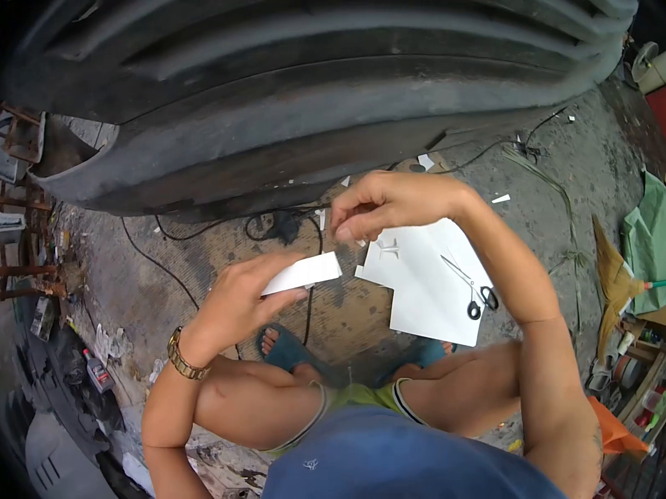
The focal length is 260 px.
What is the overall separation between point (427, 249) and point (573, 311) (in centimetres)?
68.2

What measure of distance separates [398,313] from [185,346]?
1.681 ft

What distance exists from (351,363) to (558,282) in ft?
2.465

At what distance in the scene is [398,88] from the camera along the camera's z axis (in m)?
0.226

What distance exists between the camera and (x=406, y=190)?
0.725 feet

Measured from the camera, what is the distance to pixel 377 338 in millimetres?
654

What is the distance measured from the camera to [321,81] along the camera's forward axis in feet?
0.702

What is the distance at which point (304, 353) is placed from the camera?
628 millimetres

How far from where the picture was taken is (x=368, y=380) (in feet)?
2.057

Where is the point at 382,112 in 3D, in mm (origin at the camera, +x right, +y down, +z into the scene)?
(51, -148, 242)

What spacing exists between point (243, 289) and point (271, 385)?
0.236m

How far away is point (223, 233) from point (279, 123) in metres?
0.531

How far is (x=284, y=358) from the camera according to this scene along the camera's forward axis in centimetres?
60.7

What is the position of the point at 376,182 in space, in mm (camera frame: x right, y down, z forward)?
(40, -63, 230)

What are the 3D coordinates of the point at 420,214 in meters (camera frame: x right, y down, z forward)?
(0.081, -0.033, 0.225)

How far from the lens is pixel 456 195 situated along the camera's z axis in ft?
0.692

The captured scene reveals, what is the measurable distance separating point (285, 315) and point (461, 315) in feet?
1.602

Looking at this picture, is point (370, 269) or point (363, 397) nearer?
point (363, 397)

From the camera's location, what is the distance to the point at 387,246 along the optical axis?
0.638 meters
